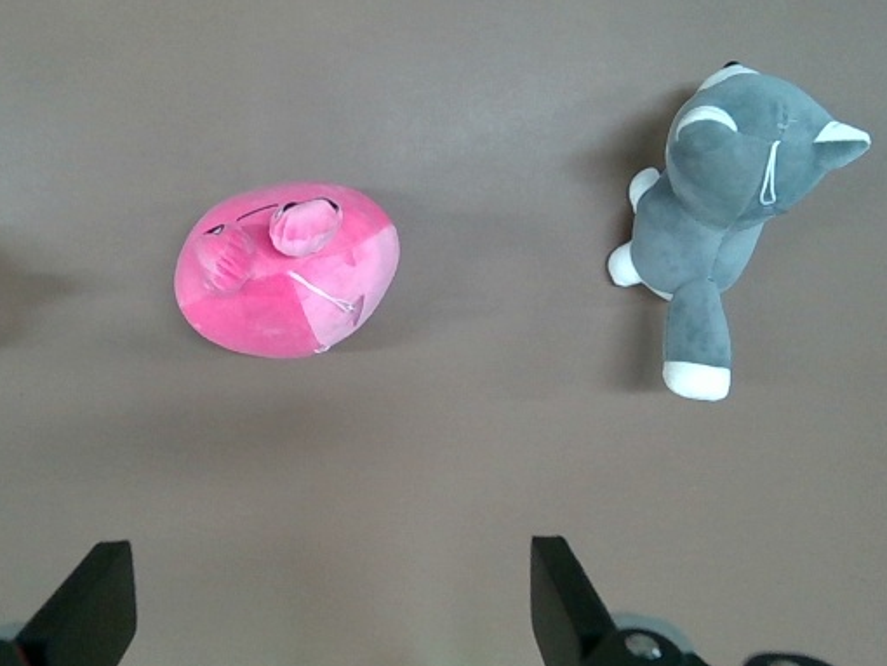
- Tell me the horizontal and vertical moves to align the end effector with the pink toy at pixel (x=287, y=266). Answer in a sentence.
- Go 53 mm to the left and 49 mm up.
- Compute the distance along the gripper's forward axis from the finger tips to the pink toy at pixel (x=287, y=266). Tell me briefly.
- Around 342 mm forward.
